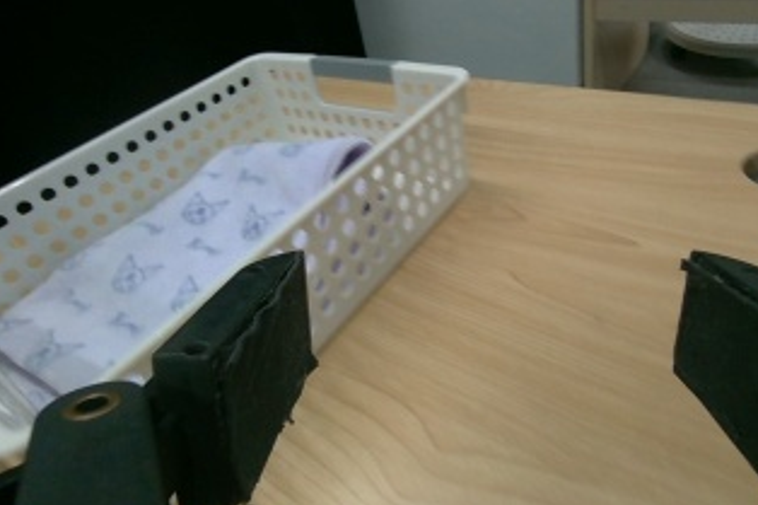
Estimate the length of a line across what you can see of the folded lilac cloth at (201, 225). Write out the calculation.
Actual span ~ 19.8 cm
Endpoints: (23, 369), (307, 141)
Apparent span = sqrt((307 - 23)**2 + (369 - 141)**2) = 364 px
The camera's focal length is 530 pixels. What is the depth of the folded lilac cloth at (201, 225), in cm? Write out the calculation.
Depth = focal length * actual span / apparent span = 530 * 19.8 / 364 = 28.8 cm
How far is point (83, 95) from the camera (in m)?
1.01
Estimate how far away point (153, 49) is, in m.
1.10
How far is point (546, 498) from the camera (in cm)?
20.2
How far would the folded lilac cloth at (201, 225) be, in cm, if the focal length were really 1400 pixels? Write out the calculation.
Depth = focal length * actual span / apparent span = 1400 * 19.8 / 364 = 76.2 cm
